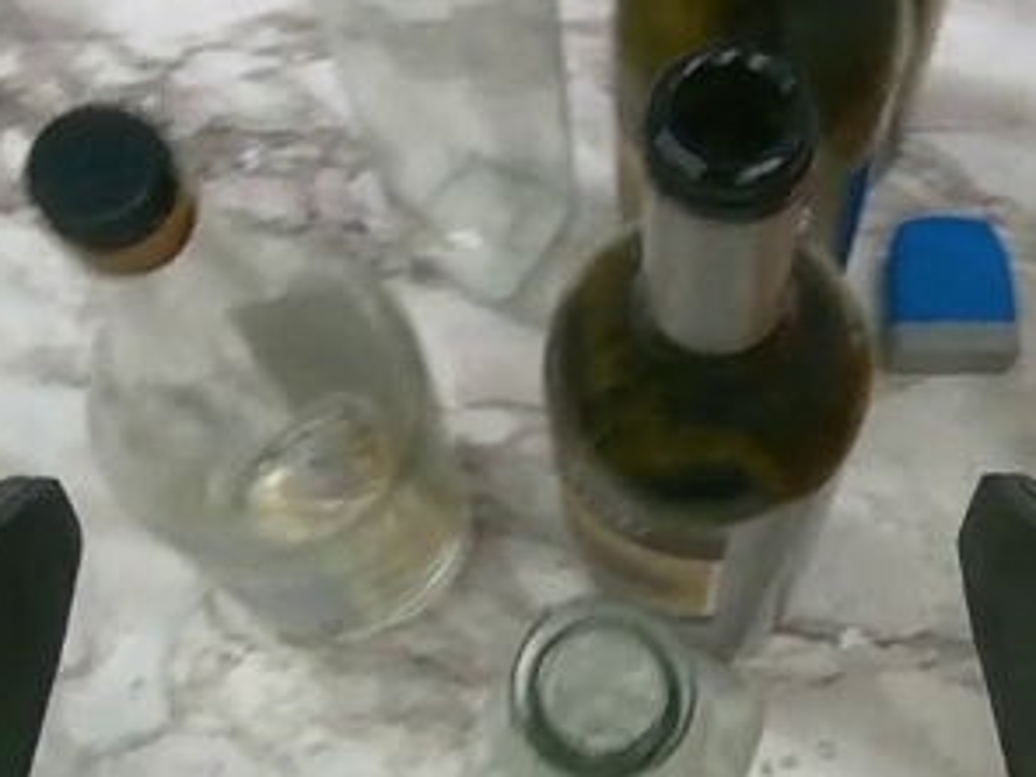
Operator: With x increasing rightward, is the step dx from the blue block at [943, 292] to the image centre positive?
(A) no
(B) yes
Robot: A
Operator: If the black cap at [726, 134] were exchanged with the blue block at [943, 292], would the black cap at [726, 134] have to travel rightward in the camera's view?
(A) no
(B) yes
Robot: B
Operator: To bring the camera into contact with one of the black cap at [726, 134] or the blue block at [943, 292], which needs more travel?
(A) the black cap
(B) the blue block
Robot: B
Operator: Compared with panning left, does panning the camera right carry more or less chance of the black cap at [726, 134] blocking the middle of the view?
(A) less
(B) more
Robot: B
